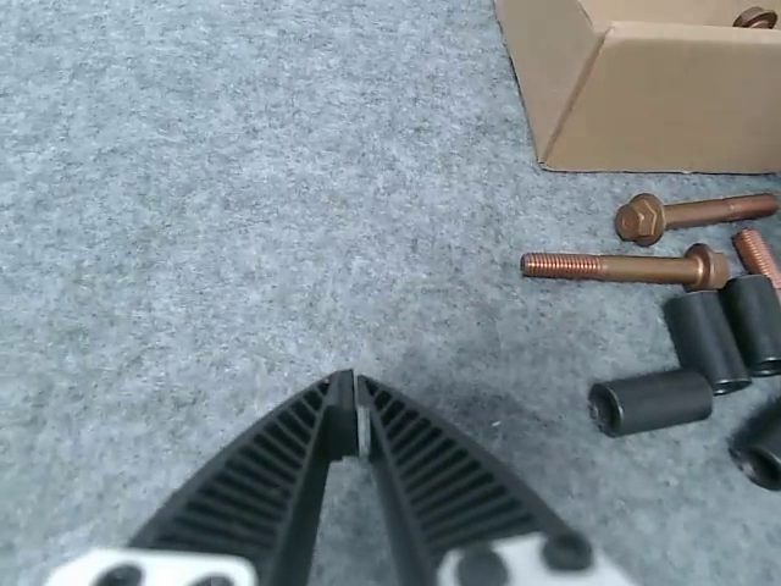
**What's the sleeve's width in cm? Round it. Digits only.**
2

**Estimate depth: the bolts. I need it in cm. Round it. Digits only.**
21

**Give me the range from the camera to the sleeve. I need it in cm. Round it. Digits only.**
18

